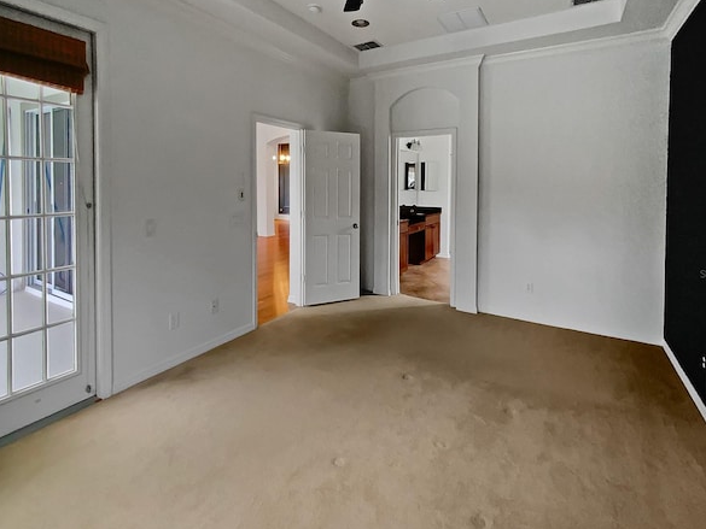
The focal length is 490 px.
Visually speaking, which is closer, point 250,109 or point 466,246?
point 250,109

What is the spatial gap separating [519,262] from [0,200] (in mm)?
4440

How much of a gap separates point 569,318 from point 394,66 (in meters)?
3.33

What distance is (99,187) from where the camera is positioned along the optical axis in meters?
3.17

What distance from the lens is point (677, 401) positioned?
3139mm

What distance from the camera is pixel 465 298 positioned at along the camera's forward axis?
549cm

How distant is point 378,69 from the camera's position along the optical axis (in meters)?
5.69

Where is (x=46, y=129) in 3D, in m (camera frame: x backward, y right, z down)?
(-2.88, -1.78, -0.78)

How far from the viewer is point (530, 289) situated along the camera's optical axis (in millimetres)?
5123

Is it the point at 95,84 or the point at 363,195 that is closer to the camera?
the point at 95,84

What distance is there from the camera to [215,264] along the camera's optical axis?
4244mm

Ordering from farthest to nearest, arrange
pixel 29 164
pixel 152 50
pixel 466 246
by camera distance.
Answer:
pixel 466 246, pixel 152 50, pixel 29 164

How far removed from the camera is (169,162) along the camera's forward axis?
3.71 meters

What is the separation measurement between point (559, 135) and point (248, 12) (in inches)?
121

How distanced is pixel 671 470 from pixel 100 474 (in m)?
2.77

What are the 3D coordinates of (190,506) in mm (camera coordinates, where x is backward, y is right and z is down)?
(-2110, -704, 1049)

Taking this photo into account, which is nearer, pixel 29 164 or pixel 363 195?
pixel 29 164

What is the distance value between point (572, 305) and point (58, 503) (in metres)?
4.47

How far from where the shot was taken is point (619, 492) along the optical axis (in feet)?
7.22

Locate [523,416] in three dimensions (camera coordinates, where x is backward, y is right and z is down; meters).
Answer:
(-2.95, 1.04, 0.93)

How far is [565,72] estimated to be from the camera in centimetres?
471

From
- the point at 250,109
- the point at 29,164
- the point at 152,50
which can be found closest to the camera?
the point at 29,164

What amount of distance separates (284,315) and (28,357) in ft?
8.98
